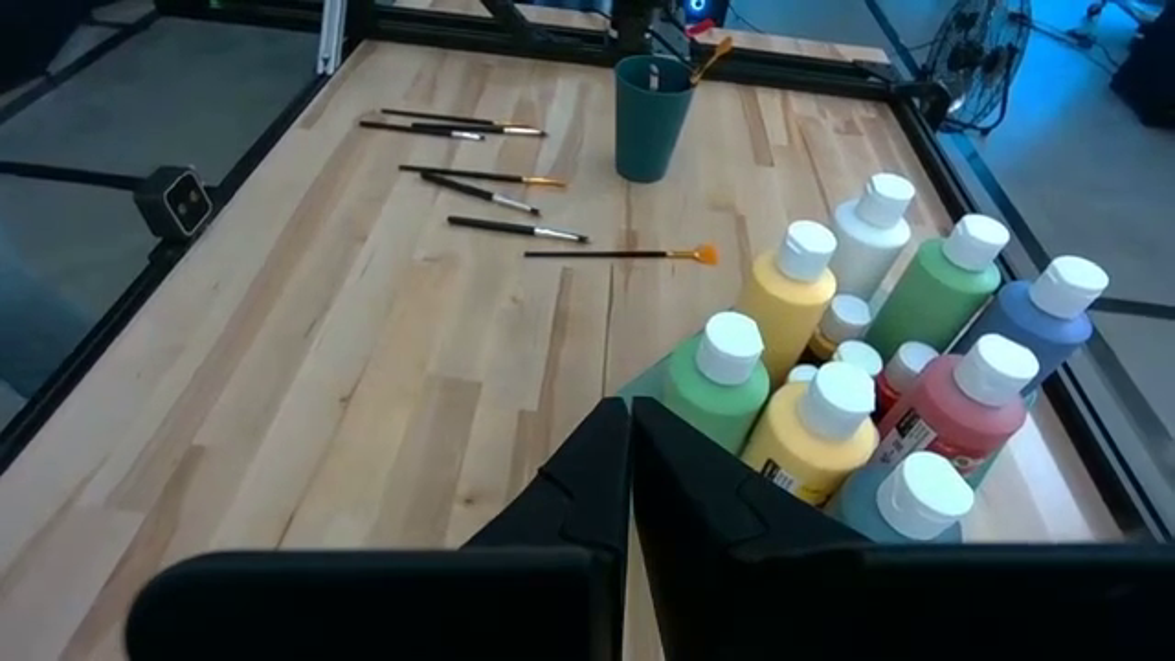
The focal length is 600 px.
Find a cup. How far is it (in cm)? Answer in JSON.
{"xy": [654, 90], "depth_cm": 59.2}
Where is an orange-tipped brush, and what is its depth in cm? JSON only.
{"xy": [704, 254], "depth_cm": 55.8}
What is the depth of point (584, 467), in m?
0.076
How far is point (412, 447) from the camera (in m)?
0.398
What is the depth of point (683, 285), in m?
0.528
